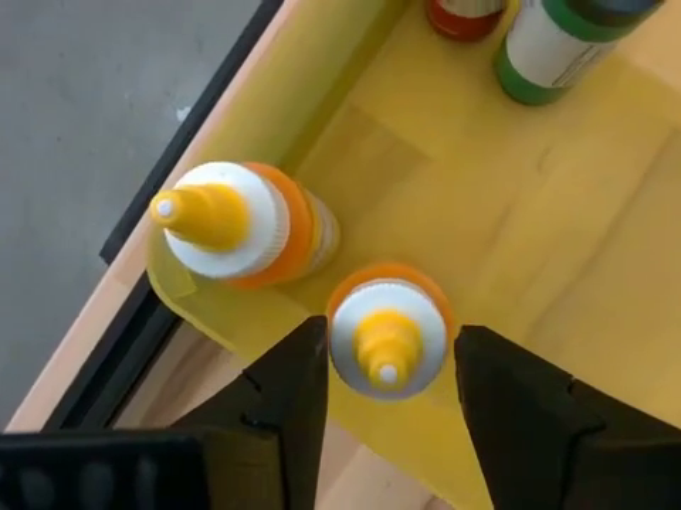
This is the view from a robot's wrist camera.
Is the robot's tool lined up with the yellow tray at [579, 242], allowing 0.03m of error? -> no
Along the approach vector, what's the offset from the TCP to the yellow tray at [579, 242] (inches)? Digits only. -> 3.5
